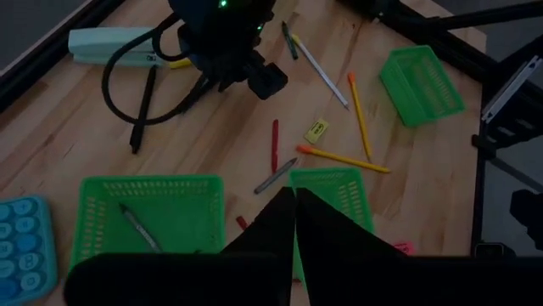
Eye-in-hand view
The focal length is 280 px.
Operator: Between saying the blue calculator at (27, 242) is on the photo's right and saying it is on the photo's left, which is the mistake, the second or the first?
(A) the second (B) the first
Robot: (B) the first
Operator: If grasping right here misses the blue calculator at (27, 242), should the retry be further to the right or left in the camera view?
(A) left (B) right
Robot: (A) left
Operator: In the camera image, with column numbers increasing leftward, does the yellow eraser at (319, 127) have a smaller or larger column number than the gripper?
(A) larger (B) smaller
Robot: (B) smaller
Operator: If they were matching objects, which would take up more pixels in this wrist-camera shot, the blue calculator at (27, 242) or the yellow eraser at (319, 127)?
(A) the blue calculator (B) the yellow eraser
Robot: (A) the blue calculator
